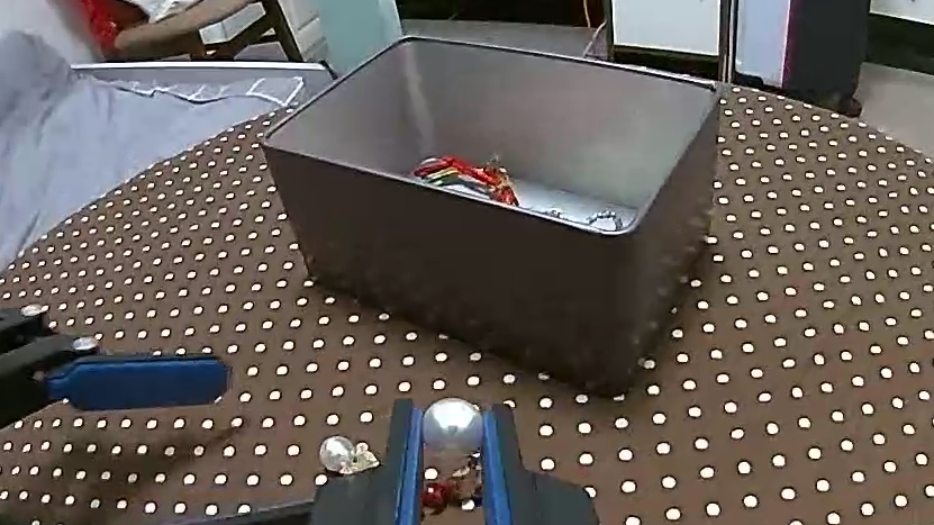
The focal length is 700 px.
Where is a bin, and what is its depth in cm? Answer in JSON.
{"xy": [661, 251], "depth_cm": 20.2}
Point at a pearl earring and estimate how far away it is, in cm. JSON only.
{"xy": [451, 425], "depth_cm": 11.6}
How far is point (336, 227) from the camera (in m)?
0.24
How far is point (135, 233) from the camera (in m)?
0.33
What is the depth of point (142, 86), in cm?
93.5
